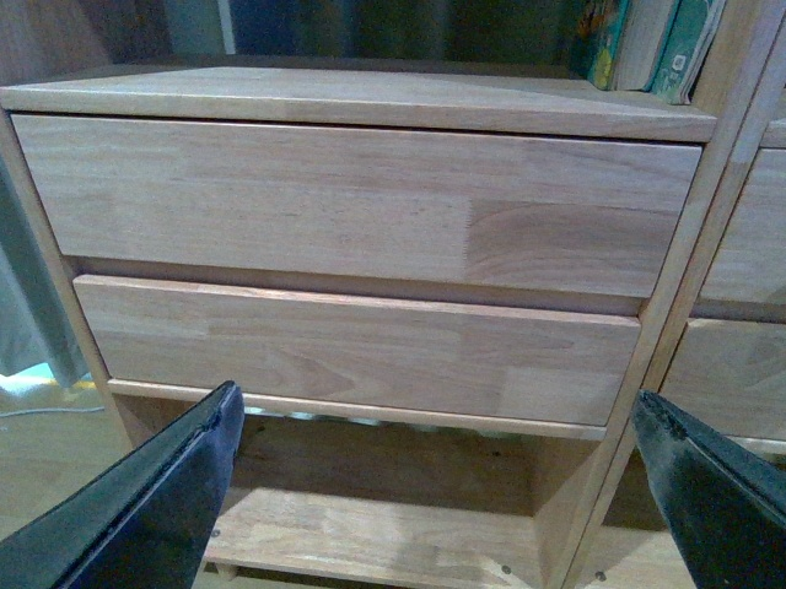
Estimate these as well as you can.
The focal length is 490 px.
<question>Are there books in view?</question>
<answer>Yes, at the top right.</answer>
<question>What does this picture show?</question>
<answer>A light wooden cabinet with wide drawers above an open bottom shelf, seen between two dark gripper fingers, with some books on top at the right.</answer>
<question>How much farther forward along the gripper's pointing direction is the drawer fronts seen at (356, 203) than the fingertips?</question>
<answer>That'd be 31.9 cm.</answer>
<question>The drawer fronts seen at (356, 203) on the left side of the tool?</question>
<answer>yes</answer>
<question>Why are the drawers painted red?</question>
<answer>They aren't red; they're light wood.</answer>
